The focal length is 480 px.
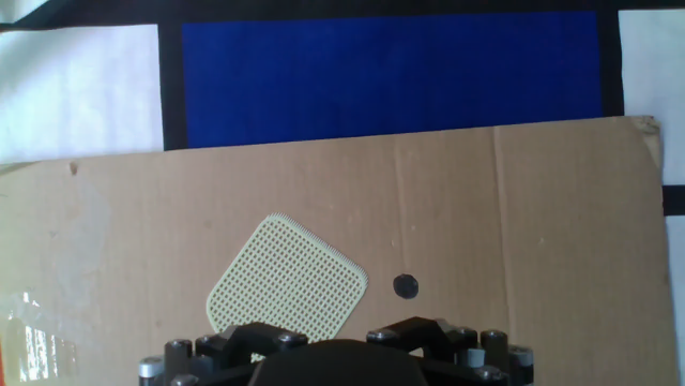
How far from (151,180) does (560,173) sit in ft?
1.163

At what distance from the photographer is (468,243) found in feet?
1.380

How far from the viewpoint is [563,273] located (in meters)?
0.423

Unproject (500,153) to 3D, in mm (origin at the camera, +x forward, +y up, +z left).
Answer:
(423, 30, -135)

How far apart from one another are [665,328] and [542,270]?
0.397 feet

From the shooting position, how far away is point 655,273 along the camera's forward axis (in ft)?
1.394

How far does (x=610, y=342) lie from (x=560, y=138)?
18.3 cm

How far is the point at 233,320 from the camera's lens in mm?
415

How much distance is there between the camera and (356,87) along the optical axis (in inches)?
16.63

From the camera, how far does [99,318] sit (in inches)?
16.33

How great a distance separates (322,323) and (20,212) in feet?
0.903

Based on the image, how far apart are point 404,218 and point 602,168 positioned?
178mm

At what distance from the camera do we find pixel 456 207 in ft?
1.381

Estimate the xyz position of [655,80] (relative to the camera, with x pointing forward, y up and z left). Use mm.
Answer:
(428, 95, -273)

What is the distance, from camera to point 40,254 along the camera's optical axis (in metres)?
0.415

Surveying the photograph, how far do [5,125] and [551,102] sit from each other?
1.555 feet

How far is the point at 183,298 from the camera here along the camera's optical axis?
41.6 centimetres

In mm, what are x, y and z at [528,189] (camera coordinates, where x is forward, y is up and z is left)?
(423, -1, -159)
